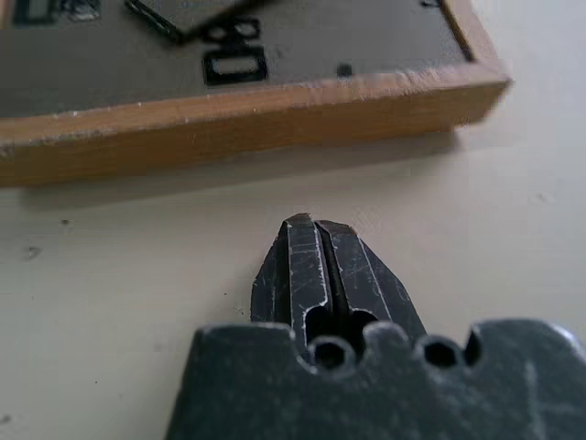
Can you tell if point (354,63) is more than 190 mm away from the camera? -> no
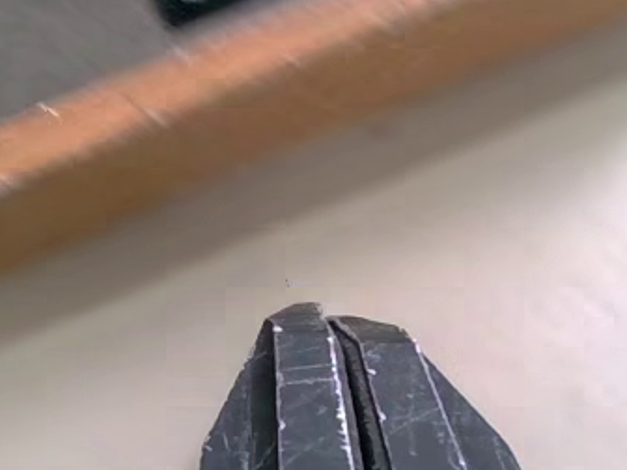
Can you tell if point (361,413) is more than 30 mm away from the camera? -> yes
